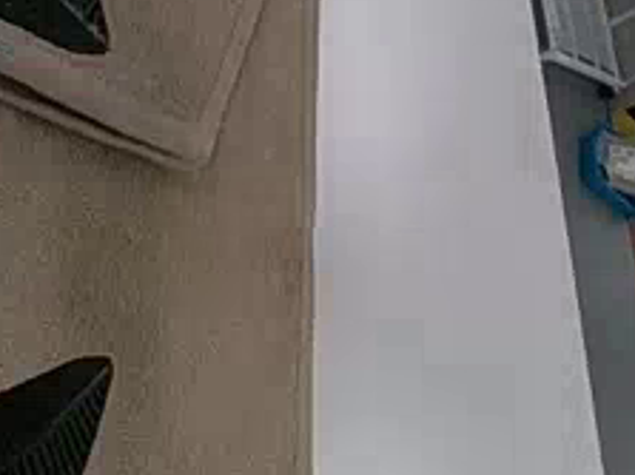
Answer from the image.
Q1. For this photo, is the spot at (368, 337) or the spot at (1, 209) closer to the camera?
A1. spot at (1, 209)

Q2. What's the distance from my viewpoint to the spot at (152, 72)? Use cm.
A2. 29.5

Q3. Quick check: how far is the spot at (1, 209) from the spot at (368, 337)? Use cm.
A3. 18.9

Q4. I'd like to know which is nearer the camera: the spot at (479, 465) or the spot at (143, 149).
A4. spot at (143, 149)

Q5. How far is the spot at (1, 115) away from the spot at (175, 206)? Use cm.
A5. 7.9

Q6. How far is the spot at (479, 465) to the spot at (143, 149)? Use cm.
A6. 25.5

Q7. At what distance from the camera does the spot at (1, 115) appear? Use cm.
A7. 25.7

Q8. The spot at (175, 206) is how far from the camera? Use cm.
A8. 28.8

